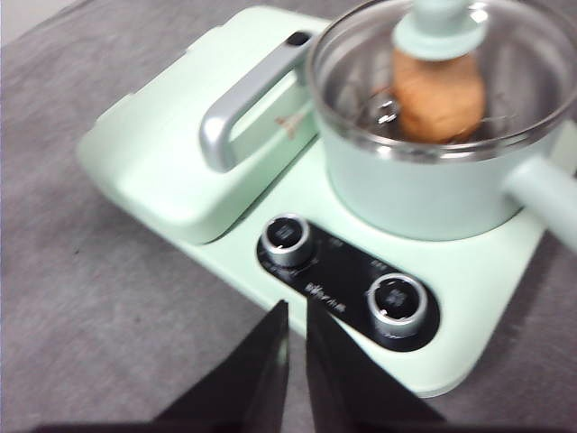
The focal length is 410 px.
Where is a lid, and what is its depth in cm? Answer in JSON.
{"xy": [526, 54], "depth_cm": 24.8}
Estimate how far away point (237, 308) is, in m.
0.332
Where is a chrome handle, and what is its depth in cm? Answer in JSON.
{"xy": [217, 124], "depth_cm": 28.1}
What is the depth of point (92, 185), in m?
0.453
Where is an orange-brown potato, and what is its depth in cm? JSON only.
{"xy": [439, 95], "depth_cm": 24.4}
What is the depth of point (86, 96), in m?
0.557
